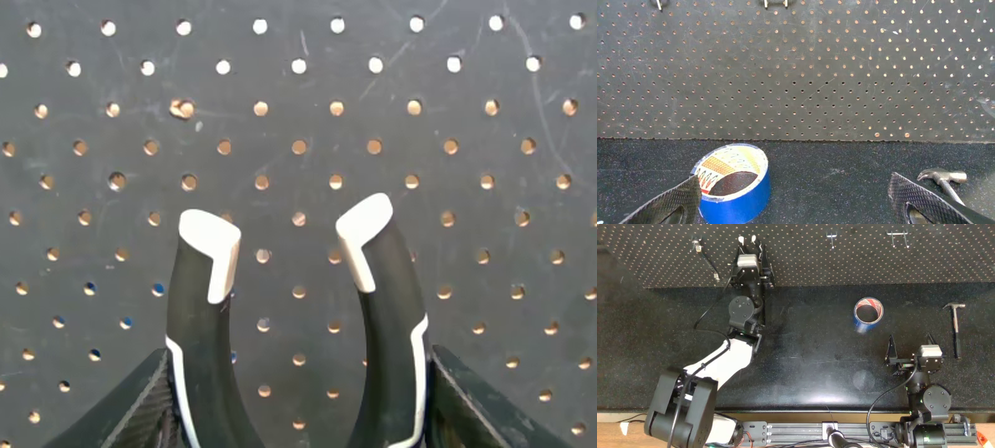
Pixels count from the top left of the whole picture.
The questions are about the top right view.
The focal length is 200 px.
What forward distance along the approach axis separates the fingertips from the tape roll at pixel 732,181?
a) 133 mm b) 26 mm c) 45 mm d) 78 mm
a) 133 mm

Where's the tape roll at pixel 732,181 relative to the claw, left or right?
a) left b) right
a) left

